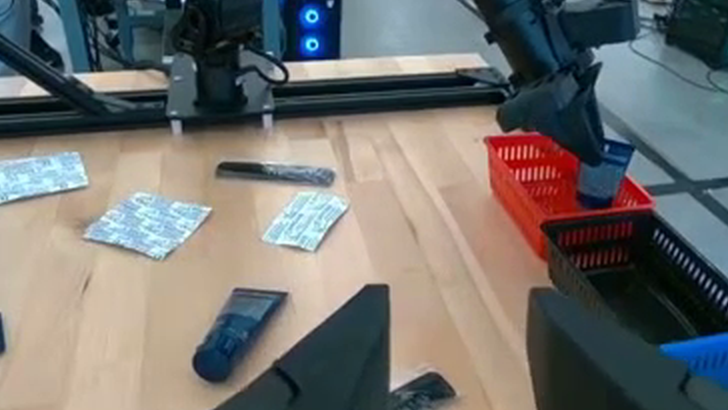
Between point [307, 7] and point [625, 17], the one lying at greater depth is point [307, 7].
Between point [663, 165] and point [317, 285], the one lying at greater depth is point [663, 165].
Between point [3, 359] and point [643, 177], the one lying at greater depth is point [643, 177].
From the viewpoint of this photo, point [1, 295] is 21.3in away.
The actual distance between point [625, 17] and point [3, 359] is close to 20.9in.
